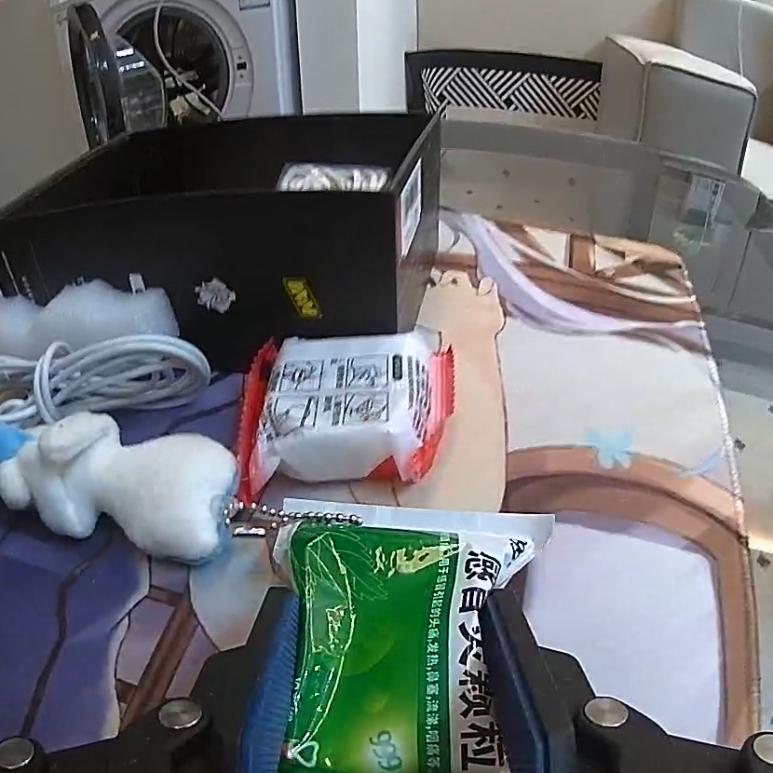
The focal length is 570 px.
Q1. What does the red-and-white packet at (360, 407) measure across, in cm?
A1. 6.7 centimetres

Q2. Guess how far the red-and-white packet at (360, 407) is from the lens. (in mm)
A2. 163 millimetres

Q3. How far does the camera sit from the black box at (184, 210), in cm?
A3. 16.5 centimetres

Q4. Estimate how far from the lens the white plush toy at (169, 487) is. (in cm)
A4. 14.5 centimetres

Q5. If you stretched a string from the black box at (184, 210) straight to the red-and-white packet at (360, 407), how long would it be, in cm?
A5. 8.9 centimetres

